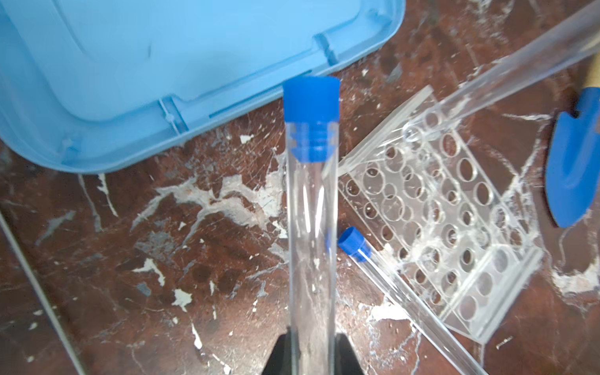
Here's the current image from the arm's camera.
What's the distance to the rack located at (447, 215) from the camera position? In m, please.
0.196 m

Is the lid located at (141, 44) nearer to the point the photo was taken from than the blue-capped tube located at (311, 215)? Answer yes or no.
no

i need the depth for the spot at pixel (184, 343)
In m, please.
0.150 m

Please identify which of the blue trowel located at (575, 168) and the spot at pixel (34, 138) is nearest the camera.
the spot at pixel (34, 138)

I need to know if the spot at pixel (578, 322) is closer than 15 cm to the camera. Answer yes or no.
no

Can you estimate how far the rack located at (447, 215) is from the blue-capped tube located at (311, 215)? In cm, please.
15.8 cm

